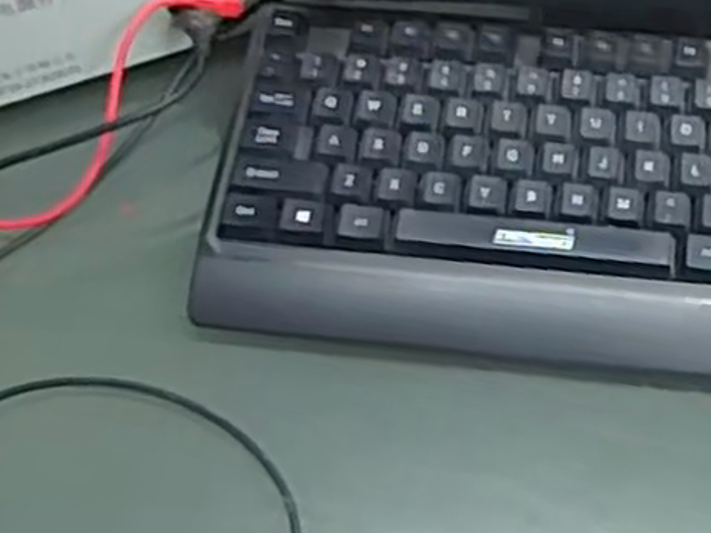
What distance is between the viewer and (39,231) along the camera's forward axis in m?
0.489

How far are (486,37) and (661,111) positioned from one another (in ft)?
0.280

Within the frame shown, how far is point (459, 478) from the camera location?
0.406 meters

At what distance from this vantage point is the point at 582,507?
0.396m

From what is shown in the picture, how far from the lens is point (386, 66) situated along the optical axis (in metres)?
0.480

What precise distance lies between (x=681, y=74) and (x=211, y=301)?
0.737 feet

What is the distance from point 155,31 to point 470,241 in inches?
7.64

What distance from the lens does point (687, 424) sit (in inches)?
15.84

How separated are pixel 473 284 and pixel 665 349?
81 millimetres

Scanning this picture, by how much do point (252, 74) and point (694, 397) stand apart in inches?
9.52

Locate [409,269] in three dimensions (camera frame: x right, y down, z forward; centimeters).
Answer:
(2.3, 0.2, 43.5)

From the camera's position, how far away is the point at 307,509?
0.402 metres

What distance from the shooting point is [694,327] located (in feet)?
1.347

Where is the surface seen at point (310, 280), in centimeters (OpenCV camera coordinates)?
(-1.7, 0.6, 44.0)

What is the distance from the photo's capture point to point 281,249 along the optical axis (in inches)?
17.58

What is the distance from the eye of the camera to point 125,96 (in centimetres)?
52.0

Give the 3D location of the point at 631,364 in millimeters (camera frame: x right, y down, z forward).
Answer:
(111, 39, 417)
